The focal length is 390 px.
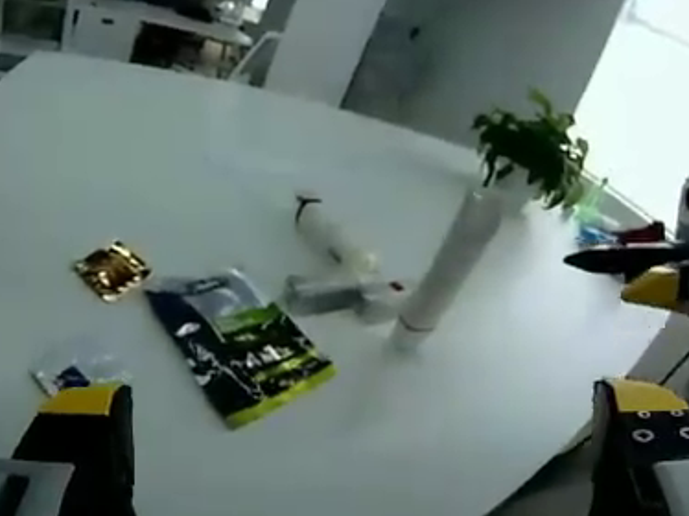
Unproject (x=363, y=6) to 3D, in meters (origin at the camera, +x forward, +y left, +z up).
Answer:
(2.600, -0.134, 1.959)

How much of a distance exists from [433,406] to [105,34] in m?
2.419

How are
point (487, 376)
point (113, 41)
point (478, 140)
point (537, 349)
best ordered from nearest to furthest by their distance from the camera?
point (487, 376) → point (537, 349) → point (113, 41) → point (478, 140)

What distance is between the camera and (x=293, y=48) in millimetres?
2610

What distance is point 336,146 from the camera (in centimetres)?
91.1

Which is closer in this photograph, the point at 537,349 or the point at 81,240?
the point at 81,240

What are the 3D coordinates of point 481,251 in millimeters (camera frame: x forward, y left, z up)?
(343, -125, 4)

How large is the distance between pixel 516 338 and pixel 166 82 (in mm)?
964

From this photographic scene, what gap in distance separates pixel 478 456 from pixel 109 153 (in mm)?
590

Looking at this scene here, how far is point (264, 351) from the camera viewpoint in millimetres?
327

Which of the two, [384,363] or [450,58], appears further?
[450,58]

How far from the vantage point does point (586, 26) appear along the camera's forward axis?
6.468 feet

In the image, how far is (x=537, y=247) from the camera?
0.873 m

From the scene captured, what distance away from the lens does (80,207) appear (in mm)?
368

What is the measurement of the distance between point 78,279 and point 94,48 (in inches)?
86.38

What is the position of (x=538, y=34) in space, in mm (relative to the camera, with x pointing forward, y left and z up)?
(2266, -1437, 1617)

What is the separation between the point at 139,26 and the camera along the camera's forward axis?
1764 millimetres

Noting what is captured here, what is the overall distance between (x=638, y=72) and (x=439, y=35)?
1796 mm

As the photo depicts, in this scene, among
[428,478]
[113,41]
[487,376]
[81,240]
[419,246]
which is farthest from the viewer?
[113,41]

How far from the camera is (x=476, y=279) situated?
1.993 feet

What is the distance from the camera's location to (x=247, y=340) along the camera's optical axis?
32.9cm

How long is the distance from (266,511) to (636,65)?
9.340ft

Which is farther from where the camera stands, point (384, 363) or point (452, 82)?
point (452, 82)
